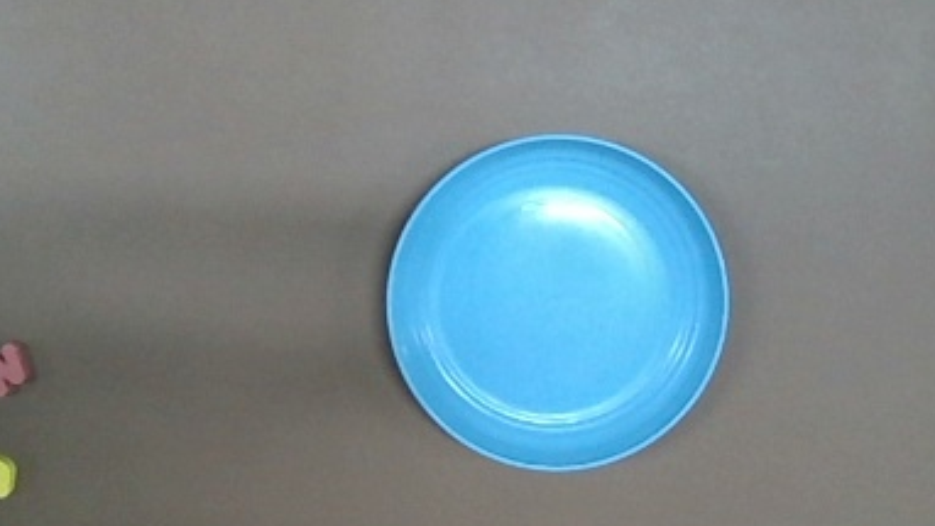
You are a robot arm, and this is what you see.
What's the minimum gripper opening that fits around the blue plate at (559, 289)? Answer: 7.8 in
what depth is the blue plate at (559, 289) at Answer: 22.4 in
